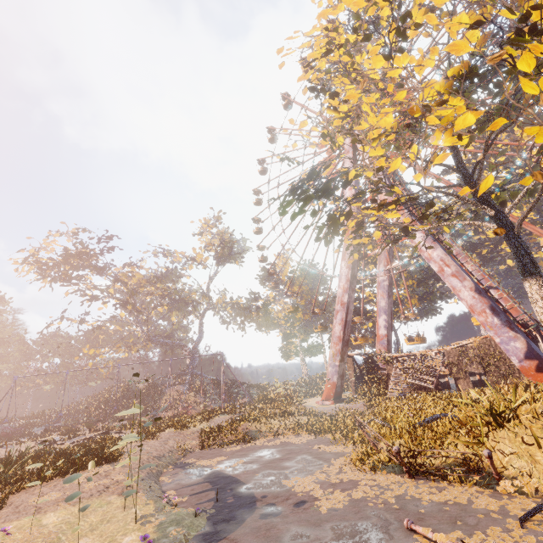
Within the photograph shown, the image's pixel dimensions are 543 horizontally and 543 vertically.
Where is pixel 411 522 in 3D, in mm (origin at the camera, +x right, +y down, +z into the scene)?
(2610, 4689, 5078)

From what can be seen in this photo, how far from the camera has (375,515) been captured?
5.77 m

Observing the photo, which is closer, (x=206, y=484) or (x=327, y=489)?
(x=327, y=489)

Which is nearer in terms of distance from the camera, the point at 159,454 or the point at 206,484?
the point at 206,484

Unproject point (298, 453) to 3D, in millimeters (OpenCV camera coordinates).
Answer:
(1095, 7457, 11125)

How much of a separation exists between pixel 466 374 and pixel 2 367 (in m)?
85.8

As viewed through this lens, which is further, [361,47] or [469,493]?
[361,47]

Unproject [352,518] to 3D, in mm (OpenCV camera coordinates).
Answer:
(1714, 5231, 5742)

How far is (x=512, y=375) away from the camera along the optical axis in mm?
16984

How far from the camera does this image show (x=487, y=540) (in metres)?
4.56

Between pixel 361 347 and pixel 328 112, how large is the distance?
45.2m

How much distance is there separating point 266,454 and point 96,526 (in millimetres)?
6889

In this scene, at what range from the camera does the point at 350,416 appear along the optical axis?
52.9 feet

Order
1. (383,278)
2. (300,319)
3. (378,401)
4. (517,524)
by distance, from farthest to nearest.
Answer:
(300,319) → (383,278) → (378,401) → (517,524)

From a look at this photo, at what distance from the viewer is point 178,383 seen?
39.5 meters

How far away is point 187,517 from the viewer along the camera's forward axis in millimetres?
6375

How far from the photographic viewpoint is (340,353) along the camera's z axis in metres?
24.4

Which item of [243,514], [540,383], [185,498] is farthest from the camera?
[540,383]

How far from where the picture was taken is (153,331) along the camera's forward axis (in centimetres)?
5984

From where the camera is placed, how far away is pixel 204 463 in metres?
11.2

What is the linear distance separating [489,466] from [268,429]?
37.0 ft

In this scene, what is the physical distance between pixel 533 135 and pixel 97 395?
56748 mm

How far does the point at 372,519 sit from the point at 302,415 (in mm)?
13469
